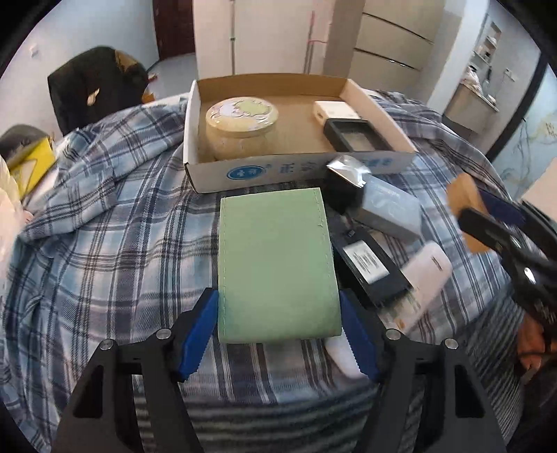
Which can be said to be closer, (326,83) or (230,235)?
(230,235)

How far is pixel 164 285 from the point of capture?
0.458ft

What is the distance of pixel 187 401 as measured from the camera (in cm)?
9.5

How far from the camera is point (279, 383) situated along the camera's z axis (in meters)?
0.116

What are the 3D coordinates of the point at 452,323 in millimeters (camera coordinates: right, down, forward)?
(165, 84, 139)

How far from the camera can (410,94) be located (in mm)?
1013

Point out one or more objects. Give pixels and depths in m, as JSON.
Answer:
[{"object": "cardboard box", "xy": [296, 171], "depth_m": 0.182}, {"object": "black tray", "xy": [355, 134], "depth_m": 0.243}, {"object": "round cream tin", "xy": [242, 125], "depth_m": 0.160}, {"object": "flat green case", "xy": [277, 265], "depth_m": 0.120}, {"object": "white box", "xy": [336, 110], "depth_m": 0.238}, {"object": "black labelled box", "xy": [369, 265], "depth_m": 0.134}]

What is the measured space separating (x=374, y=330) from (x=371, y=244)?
0.274 ft

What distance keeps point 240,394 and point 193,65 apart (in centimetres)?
352.9

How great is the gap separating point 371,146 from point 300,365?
0.818 ft

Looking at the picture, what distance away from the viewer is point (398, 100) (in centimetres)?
33.3

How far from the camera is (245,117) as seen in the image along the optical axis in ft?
0.545

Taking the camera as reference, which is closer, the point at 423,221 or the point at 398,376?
the point at 398,376

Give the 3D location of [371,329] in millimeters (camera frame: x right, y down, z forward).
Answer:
(39, 39, 77)

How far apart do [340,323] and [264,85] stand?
0.308 m

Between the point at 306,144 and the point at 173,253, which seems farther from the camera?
the point at 306,144

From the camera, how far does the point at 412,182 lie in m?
0.222

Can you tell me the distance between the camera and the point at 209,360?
0.386 ft
